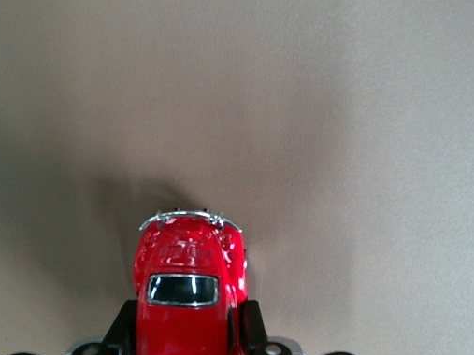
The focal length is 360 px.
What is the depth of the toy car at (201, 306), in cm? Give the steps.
Real size ≈ 3.8 cm
Endpoints: (137, 306), (239, 306)
Size in pixels = 239 − 137 = 102 px
Distance from the camera = focal length × real size ÷ size in pixels = 360 × 3.8 ÷ 102 = 13.4 cm
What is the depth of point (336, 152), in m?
0.14
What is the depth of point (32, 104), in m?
0.15
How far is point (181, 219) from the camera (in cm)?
13.8
